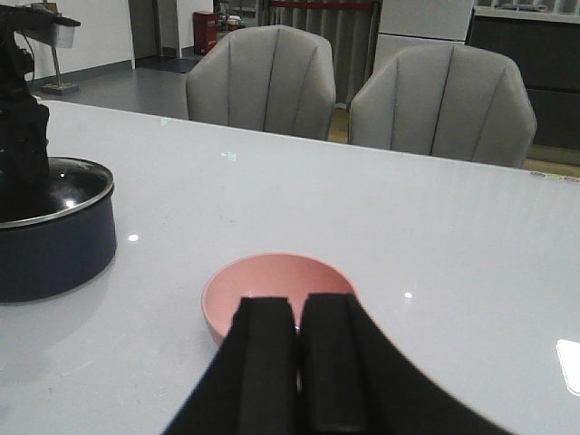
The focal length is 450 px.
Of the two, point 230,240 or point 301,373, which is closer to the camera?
point 301,373

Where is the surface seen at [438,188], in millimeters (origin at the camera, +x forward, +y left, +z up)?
(763, -257, 32)

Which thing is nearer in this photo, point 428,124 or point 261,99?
point 428,124

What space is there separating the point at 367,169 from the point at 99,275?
19.92 inches

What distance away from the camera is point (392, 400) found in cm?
7.3

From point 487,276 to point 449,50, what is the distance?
936mm

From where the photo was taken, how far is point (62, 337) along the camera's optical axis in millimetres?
408

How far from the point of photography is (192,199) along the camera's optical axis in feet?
2.193

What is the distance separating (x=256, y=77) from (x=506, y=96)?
727mm

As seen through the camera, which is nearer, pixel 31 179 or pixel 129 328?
pixel 129 328

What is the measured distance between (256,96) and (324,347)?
4.631ft

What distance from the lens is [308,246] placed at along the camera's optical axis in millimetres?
573

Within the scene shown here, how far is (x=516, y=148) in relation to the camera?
1.139 metres

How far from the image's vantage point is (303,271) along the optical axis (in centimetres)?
44.0

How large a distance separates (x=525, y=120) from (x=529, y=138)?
1.74 inches

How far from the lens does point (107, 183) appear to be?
1.601 feet

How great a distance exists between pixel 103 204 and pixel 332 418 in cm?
44.2

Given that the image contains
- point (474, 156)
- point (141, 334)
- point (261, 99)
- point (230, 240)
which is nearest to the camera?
point (141, 334)

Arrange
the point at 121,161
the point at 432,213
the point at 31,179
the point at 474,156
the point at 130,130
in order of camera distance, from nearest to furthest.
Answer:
1. the point at 31,179
2. the point at 432,213
3. the point at 121,161
4. the point at 130,130
5. the point at 474,156

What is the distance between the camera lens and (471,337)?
1.438 feet

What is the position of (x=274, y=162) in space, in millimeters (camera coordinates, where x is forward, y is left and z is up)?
(824, 25, 82)

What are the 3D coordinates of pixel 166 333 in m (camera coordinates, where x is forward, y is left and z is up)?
(0.421, 0.114, -0.118)

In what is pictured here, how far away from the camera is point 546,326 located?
1.510ft
